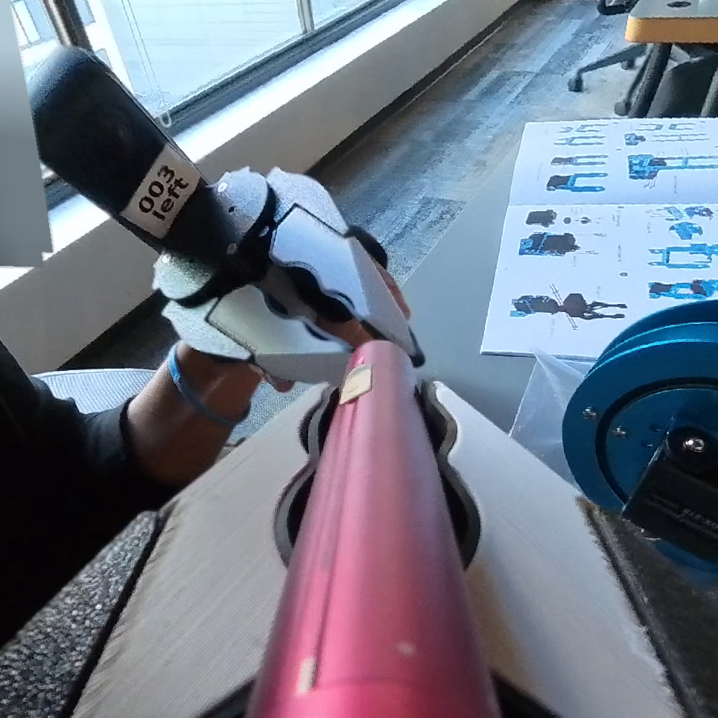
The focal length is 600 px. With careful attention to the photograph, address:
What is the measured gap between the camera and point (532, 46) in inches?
147.47

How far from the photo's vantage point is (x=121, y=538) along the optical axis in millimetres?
86

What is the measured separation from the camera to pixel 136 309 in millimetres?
1975

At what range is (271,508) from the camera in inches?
3.63

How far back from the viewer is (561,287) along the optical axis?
1.483ft

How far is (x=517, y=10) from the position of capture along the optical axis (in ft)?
14.308

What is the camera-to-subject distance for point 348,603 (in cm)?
5.4

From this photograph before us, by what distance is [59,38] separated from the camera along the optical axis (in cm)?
189.4

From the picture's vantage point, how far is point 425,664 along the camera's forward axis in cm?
4.6
